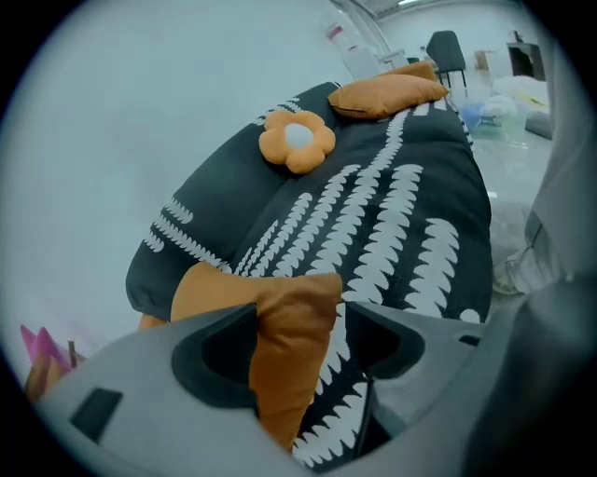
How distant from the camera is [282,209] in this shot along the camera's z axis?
0.383m

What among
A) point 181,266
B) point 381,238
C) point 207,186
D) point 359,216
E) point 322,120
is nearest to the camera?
point 381,238

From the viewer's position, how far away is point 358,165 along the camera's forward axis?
286 mm

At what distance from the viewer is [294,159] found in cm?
46.0

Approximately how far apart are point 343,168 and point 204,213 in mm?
424

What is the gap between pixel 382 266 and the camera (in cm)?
14.7

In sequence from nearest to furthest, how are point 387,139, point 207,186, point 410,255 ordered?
point 410,255 < point 387,139 < point 207,186

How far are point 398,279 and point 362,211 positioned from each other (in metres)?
0.113

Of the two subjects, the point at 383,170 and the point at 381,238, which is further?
the point at 383,170

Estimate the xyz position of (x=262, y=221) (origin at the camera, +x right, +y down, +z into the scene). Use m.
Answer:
(-0.121, -0.045, 0.435)

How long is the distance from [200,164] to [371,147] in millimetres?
566

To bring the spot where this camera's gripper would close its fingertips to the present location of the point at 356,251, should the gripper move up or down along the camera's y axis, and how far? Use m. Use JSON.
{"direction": "up", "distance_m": 0.033}

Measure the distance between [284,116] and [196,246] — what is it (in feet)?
1.877

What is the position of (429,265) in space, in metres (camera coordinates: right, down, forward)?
(0.134, 0.031, 0.115)

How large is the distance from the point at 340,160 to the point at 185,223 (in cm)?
50.5

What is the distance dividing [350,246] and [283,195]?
0.339 metres

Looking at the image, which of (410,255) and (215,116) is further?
(215,116)

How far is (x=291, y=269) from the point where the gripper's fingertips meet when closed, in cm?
11.4

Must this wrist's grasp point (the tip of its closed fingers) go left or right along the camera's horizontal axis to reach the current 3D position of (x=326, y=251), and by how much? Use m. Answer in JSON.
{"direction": "right", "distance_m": 0.030}

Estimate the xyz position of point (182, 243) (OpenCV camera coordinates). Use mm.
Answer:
(-364, 25, 357)

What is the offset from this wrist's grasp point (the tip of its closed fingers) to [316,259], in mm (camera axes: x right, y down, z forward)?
(15, -18, 97)

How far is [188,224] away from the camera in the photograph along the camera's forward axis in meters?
0.367

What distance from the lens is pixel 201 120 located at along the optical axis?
37.9 centimetres

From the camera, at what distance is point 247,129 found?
454 millimetres

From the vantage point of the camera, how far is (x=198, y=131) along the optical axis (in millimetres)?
384

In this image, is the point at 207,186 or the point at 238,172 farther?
the point at 238,172

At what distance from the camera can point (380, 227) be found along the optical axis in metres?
0.173
